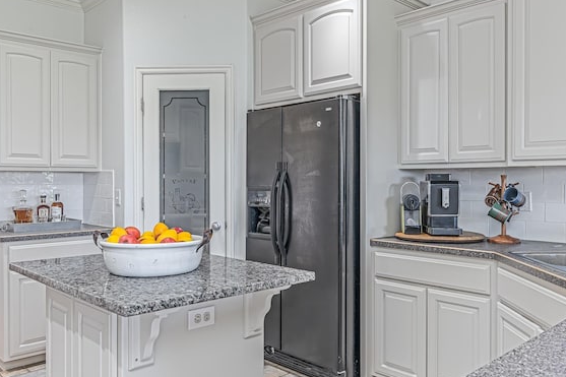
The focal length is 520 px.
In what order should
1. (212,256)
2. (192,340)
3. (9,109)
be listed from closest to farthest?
(192,340)
(212,256)
(9,109)

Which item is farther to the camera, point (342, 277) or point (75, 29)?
point (75, 29)

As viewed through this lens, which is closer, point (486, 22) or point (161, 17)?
point (486, 22)

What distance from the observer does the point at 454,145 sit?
3037 mm

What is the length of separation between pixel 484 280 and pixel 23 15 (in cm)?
381

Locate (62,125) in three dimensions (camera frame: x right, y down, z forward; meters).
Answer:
(-1.67, -0.48, 3.97)

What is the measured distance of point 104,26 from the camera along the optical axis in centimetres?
406

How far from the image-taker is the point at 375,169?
3.13 metres

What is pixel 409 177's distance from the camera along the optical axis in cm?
339

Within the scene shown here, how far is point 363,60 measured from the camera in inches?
120

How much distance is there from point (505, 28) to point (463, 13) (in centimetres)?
28

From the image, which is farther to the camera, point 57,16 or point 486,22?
point 57,16

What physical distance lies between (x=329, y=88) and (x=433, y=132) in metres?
0.69

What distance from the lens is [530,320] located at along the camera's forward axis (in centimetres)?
220

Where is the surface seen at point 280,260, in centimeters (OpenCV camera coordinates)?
(-1, 47, 338)

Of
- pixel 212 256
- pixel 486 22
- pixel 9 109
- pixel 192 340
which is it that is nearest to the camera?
pixel 192 340

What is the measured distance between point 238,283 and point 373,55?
6.02 feet

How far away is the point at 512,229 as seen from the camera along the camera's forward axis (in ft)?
10.1

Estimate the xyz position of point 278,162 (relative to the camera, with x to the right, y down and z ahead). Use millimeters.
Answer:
(-26, -174, 3423)

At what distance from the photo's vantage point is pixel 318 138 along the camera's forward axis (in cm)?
315

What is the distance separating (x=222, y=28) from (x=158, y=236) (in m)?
2.24

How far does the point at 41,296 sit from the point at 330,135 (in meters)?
2.26

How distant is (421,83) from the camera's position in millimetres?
3182
